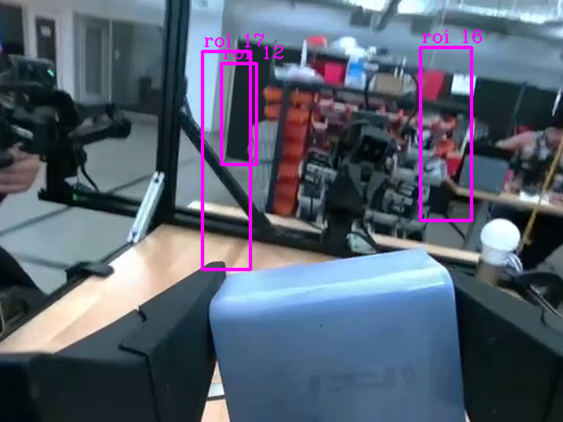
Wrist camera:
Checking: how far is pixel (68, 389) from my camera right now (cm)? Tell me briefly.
Somewhere near 4.2 centimetres.
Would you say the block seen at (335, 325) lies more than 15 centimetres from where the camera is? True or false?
false
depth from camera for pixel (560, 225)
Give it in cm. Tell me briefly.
Looks like 229.1 centimetres.
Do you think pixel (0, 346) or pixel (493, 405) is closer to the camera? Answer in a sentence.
Pixel (493, 405) is nearer the lens.
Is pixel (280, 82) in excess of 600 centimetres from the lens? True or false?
false
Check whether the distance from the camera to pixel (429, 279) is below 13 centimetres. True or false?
true
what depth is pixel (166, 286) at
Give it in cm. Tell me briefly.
About 56.2 centimetres from the camera.
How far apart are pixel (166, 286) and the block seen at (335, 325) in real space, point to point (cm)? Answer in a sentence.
The distance is about 52.2 centimetres.
